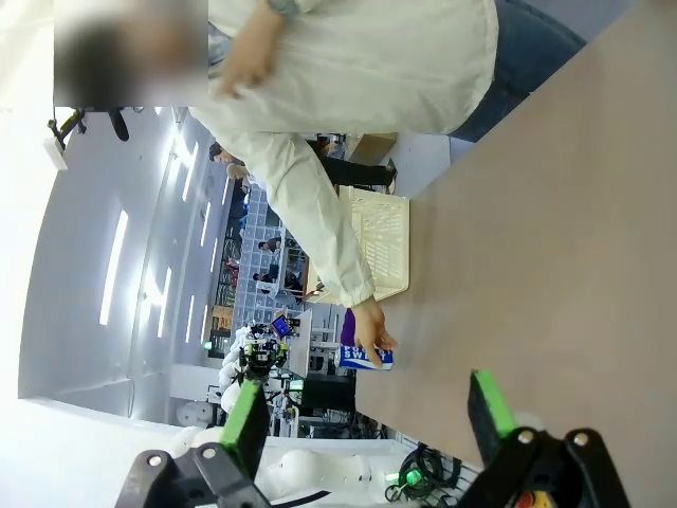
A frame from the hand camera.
distance from camera to the spot at (174,186) (m): 4.46
which farther the spot at (122,401) or the spot at (561,381): spot at (122,401)
nearer item, the spot at (293,434) vs the spot at (195,379): spot at (293,434)
3D distance between the spot at (561,381) and the spot at (195,379) (m): 6.01
measured depth of the spot at (438,487) (m): 0.82
real distance the spot at (122,401) to the spot at (438,487) (m): 3.58
distance camera to the spot at (243,311) (m): 5.78
